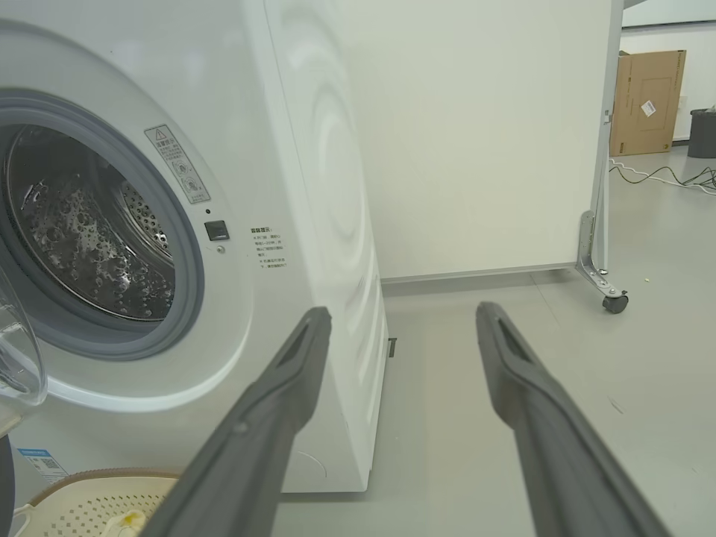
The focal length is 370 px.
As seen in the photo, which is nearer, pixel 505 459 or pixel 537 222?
pixel 505 459

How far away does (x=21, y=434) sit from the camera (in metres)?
0.637

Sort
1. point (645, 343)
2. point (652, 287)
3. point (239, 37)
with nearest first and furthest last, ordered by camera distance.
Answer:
point (239, 37)
point (645, 343)
point (652, 287)

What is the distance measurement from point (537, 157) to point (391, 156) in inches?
15.30

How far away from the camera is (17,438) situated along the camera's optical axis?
2.129 ft

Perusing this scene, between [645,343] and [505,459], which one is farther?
[645,343]

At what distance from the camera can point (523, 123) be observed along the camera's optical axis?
90.5 cm

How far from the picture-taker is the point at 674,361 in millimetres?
714

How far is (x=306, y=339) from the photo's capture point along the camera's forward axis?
101 millimetres

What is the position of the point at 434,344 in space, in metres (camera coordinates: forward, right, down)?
(0.942, 0.200, 0.197)

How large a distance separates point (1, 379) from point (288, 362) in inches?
16.14

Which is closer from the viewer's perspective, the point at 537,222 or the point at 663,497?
the point at 663,497

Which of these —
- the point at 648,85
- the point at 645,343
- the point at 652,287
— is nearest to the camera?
the point at 645,343

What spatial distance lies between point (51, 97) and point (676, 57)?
3425 mm

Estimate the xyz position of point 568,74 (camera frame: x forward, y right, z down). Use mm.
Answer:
(844, 517, -478)

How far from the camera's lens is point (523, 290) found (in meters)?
1.096

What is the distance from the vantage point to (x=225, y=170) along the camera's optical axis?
383 mm

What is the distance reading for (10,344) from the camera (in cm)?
39.4

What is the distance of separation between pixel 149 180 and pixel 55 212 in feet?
1.070

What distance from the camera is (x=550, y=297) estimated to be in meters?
1.029

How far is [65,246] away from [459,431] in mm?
737

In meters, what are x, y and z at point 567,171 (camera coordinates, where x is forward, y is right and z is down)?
(0.939, 0.567, -0.262)

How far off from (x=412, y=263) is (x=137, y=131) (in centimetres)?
82.1
